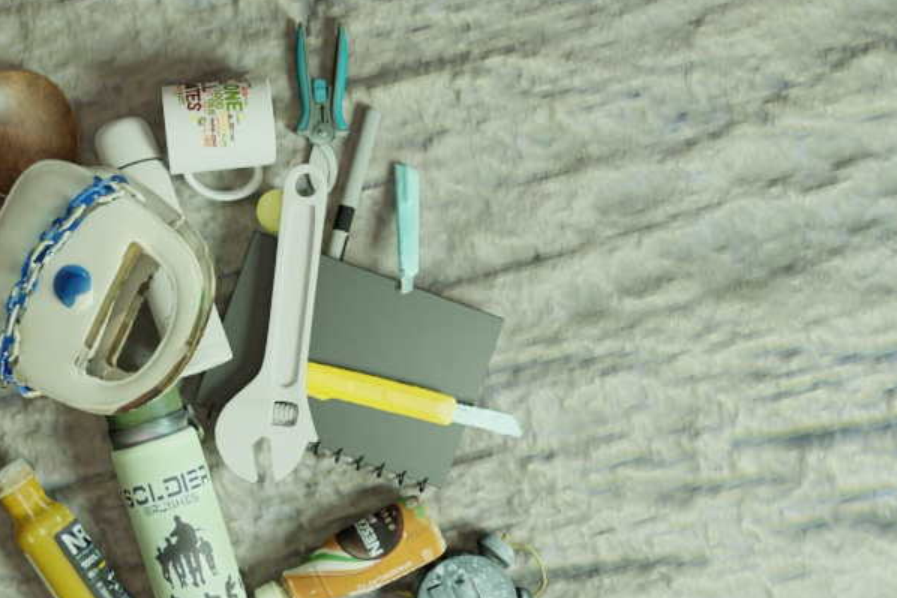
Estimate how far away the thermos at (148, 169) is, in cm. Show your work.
Edges: (117, 120), (212, 367)
Physical size across the line of sight ≈ 22.6 cm
Size in pixels = √((212 − 117)² + (367 − 120)²) = 265 px
Focal length ≈ 1380 px
Depth = focal length × physical size / size in pixels = 1380 × 22.6 / 265 = 117.7 cm
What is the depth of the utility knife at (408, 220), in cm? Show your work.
Edges: (406, 163), (412, 291)
Physical size across the line of sight ≈ 11.2 cm
Size in pixels = √((412 − 406)² + (291 − 163)²) = 128 px
Depth = focal length × physical size / size in pixels = 1380 × 11.2 / 128 = 120.7 cm
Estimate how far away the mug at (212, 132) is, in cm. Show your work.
Edges: (218, 80), (219, 202)
Physical size across the line of sight ≈ 10.4 cm
Size in pixels = √((219 − 218)² + (202 − 80)²) = 122 px
Depth = focal length × physical size / size in pixels = 1380 × 10.4 / 122 = 117.6 cm
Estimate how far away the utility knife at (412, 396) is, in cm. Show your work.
Edges: (305, 379), (518, 422)
Physical size across the line of sight ≈ 18.8 cm
Size in pixels = √((518 − 305)² + (422 − 379)²) = 217 px
Depth = focal length × physical size / size in pixels = 1380 × 18.8 / 217 = 119.6 cm
